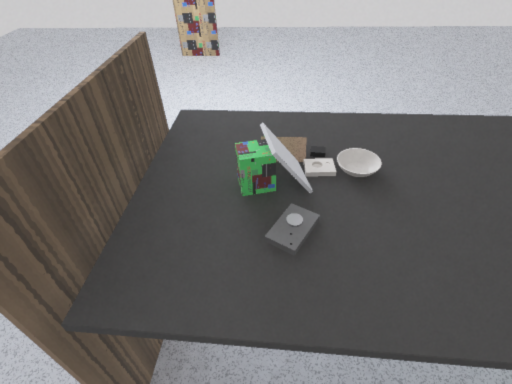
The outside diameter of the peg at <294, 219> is 42mm.
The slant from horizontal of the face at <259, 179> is 90°.
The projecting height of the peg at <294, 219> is 7mm.
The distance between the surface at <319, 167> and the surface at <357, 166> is 120mm.
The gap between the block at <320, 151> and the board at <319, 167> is 26mm.
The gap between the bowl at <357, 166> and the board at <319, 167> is 14mm.
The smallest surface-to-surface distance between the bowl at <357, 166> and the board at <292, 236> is 189mm.
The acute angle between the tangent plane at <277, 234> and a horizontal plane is 0°.
